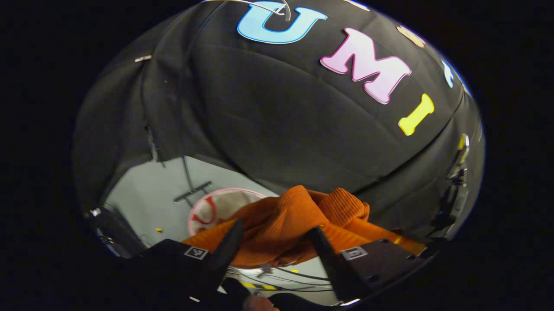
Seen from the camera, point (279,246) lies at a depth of 12 cm.
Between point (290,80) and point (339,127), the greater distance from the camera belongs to point (339,127).
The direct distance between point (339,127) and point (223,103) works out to 59 cm.
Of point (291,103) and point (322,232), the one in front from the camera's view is point (322,232).
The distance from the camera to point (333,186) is 94 cm.
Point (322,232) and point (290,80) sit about 56 cm from each other.
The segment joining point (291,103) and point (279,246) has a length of 58 cm.
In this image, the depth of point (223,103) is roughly 62 cm.
